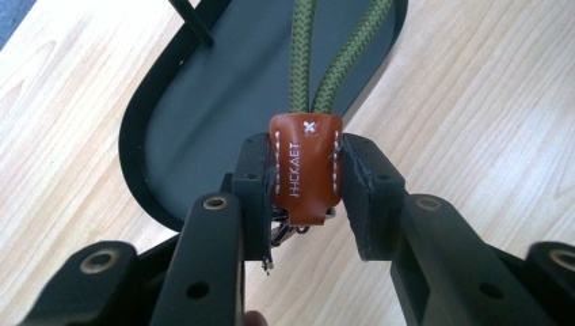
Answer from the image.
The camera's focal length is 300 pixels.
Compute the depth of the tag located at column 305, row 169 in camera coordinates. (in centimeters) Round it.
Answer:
9
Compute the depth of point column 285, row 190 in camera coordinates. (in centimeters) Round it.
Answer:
9
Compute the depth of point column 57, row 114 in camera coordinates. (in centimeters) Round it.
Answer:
28
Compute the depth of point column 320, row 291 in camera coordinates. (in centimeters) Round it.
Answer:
26
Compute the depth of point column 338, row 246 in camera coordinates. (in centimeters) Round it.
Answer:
26
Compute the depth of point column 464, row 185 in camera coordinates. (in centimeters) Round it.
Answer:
25
